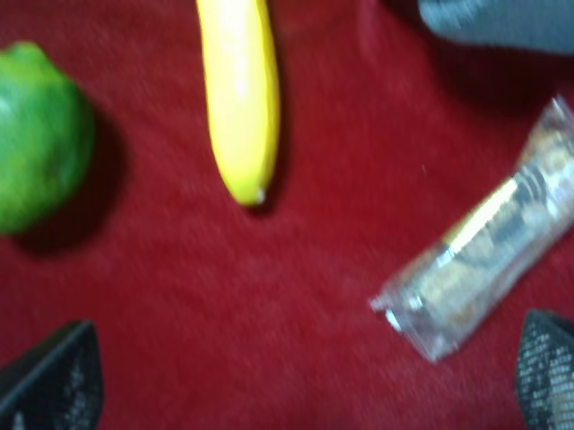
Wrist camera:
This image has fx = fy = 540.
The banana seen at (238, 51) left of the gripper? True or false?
True
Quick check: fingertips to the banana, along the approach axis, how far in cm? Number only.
16.2
